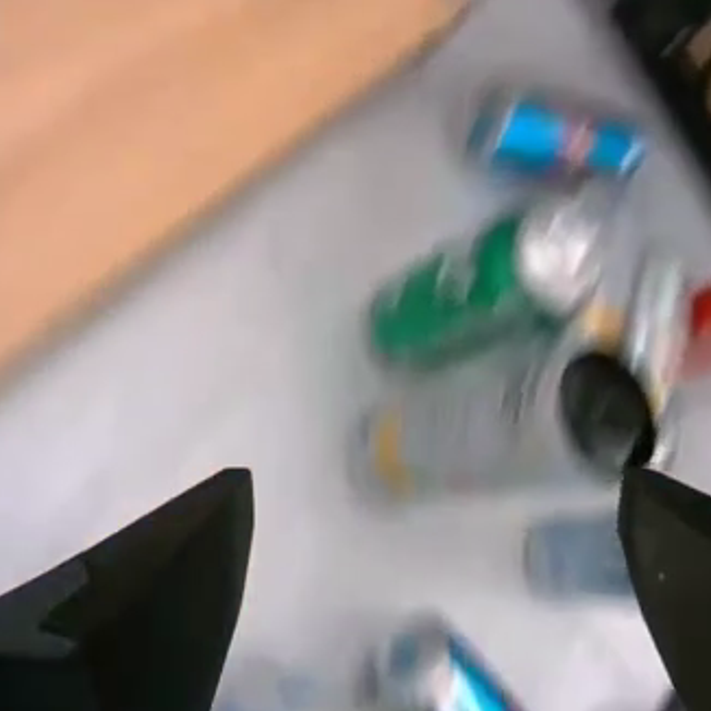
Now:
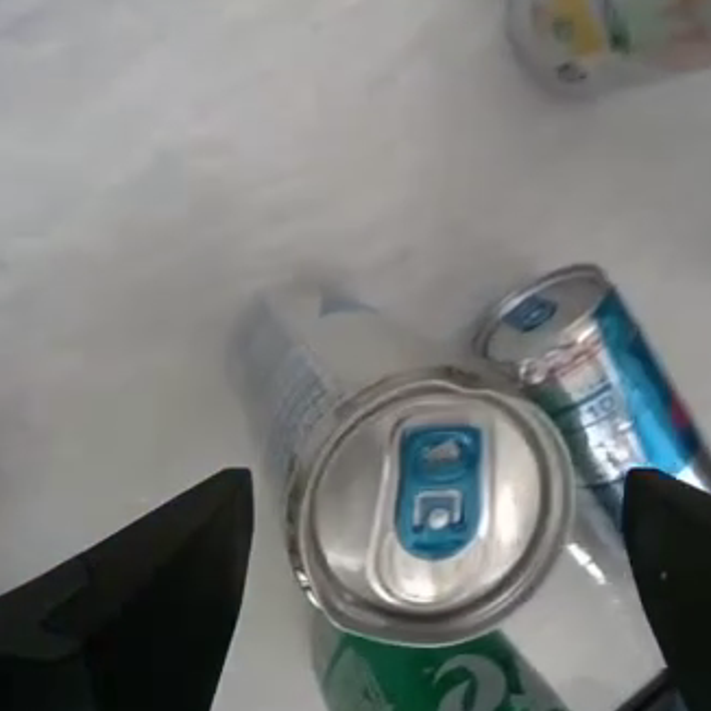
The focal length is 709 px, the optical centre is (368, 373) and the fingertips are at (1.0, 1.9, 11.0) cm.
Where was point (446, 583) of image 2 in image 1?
out of view
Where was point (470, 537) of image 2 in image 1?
out of view
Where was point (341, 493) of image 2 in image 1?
out of view
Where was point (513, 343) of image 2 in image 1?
[396, 681]
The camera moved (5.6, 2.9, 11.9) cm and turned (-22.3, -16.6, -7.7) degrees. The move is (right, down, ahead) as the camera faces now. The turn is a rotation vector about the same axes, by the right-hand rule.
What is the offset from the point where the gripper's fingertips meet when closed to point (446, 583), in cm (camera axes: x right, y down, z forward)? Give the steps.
In image 1: out of view, so can't triangulate
Depth ~ 13.4 cm
Right of the camera = (x - centre x) * depth / focal length = (446 - 368) * 13.4 / 709 = 1.5 cm
Down from the camera = (y - centre y) * depth / focal length = (583 - 373) * 13.4 / 709 = 4.0 cm
From the fingertips = (right, down, depth) - fingertips = (1.5, 4.0, 13.4) - (1.0, 1.9, 11.0) = (0.5, 2.1, 2.4) cm
Between the fingers? no
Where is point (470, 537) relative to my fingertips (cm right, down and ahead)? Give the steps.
In image 1: out of view, so can't triangulate
Depth ~ 13.3 cm
Right of the camera = (x - centre x) * depth / focal length = (470 - 368) * 13.3 / 709 = 1.9 cm
Down from the camera = (y - centre y) * depth / focal length = (537 - 373) * 13.3 / 709 = 3.1 cm
From the fingertips = (right, down, depth) - fingertips = (1.9, 3.1, 13.3) - (1.0, 1.9, 11.0) = (0.9, 1.2, 2.3) cm
Between the fingers? no
